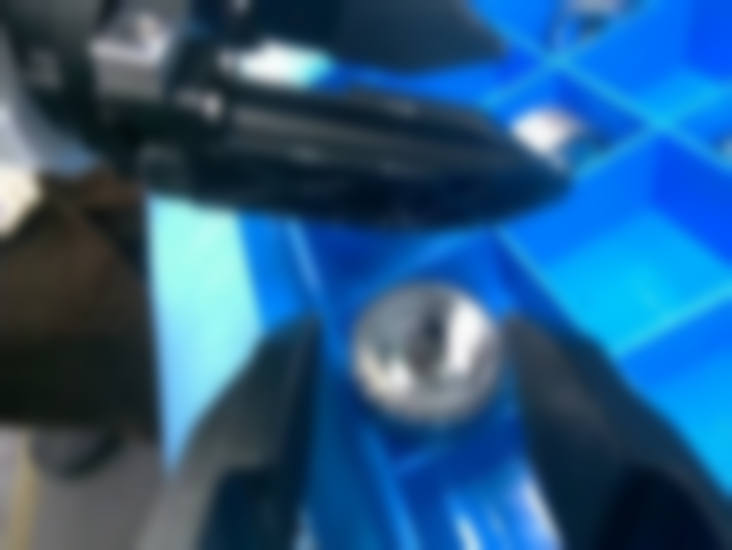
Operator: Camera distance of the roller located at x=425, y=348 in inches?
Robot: 4.7 in
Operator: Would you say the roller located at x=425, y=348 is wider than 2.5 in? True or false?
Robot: false
